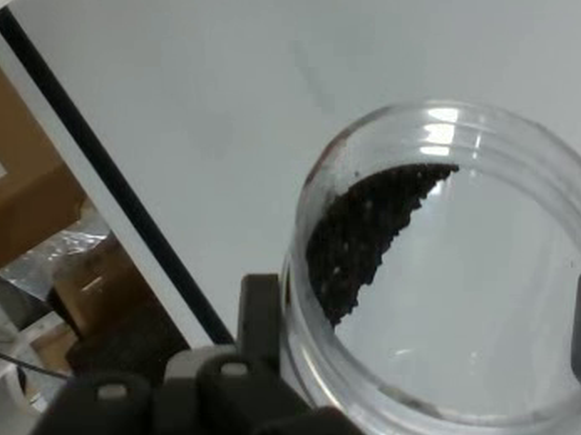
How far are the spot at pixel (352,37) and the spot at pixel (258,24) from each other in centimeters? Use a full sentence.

The direct distance between the spot at pixel (352,37) and the spot at pixel (258,24) works out to 9.8 centimetres.

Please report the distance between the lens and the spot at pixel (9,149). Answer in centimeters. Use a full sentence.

The spot at pixel (9,149) lies at roughly 124.3 centimetres from the camera.

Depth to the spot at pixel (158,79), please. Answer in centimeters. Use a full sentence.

The range from the camera to the spot at pixel (158,79) is 107.4 centimetres.

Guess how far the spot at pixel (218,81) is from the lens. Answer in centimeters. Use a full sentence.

The scene depth at the spot at pixel (218,81) is 106.4 centimetres.

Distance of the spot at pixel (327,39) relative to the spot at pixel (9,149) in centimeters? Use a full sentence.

Between the spot at pixel (9,149) and the spot at pixel (327,39), the distance is 45.1 centimetres.

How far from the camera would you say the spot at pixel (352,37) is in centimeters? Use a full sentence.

The spot at pixel (352,37) appears at a camera distance of 102.3 centimetres.

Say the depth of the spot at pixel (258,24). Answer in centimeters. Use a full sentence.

From the viewpoint of this photo, the spot at pixel (258,24) is 103.7 centimetres away.

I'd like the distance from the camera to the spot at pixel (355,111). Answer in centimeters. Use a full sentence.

Measured from the camera, the spot at pixel (355,111) is 104.3 centimetres away.

